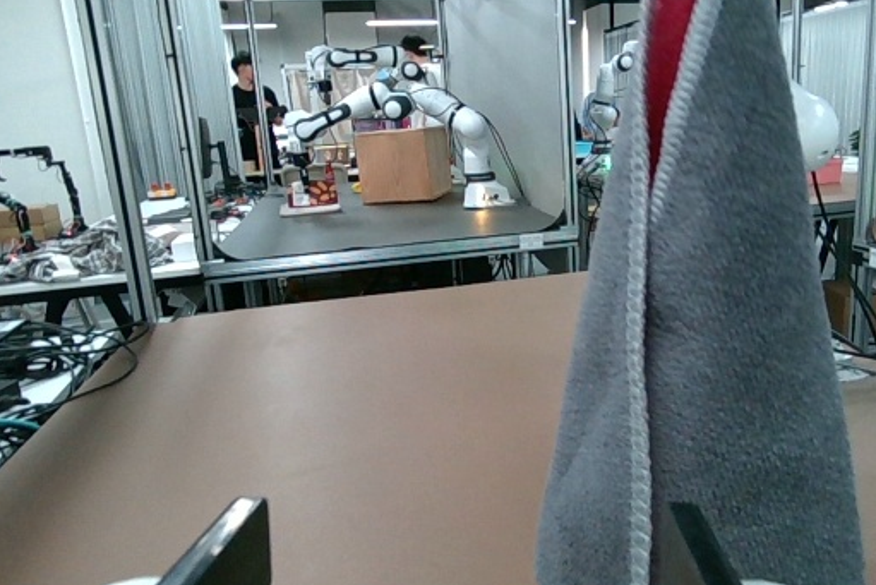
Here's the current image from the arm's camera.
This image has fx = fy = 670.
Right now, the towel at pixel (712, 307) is 80 millimetres from the gripper tips.
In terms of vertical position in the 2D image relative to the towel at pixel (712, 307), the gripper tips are further down.
